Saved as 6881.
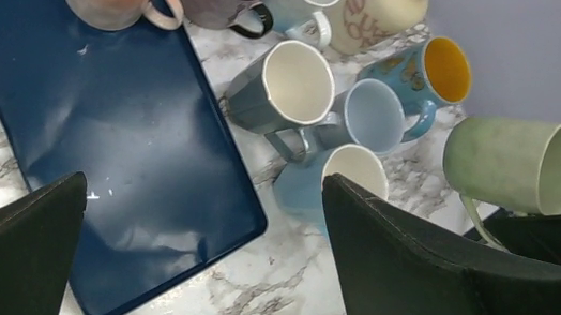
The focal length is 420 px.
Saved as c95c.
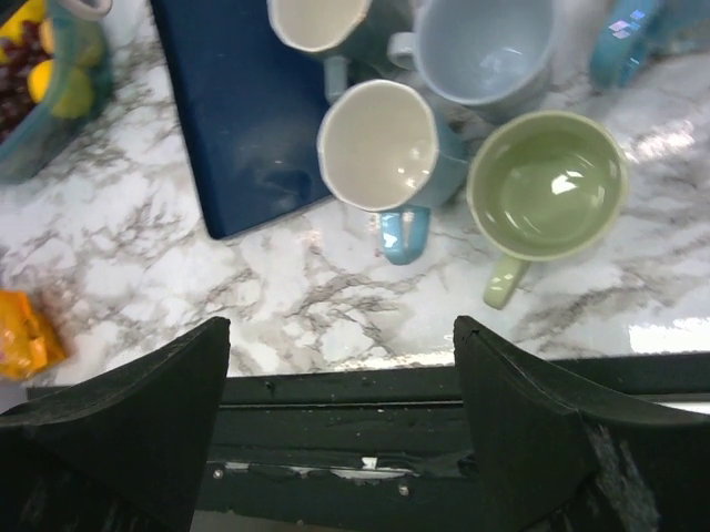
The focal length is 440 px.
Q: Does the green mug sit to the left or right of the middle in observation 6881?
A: right
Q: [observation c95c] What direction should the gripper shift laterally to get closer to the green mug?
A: right
